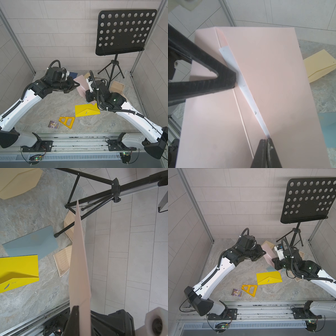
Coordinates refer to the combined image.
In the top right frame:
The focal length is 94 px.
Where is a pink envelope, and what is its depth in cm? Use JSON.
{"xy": [273, 73], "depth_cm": 11.0}
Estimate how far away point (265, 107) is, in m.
0.100
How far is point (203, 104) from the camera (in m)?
0.090
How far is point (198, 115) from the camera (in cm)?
8.7
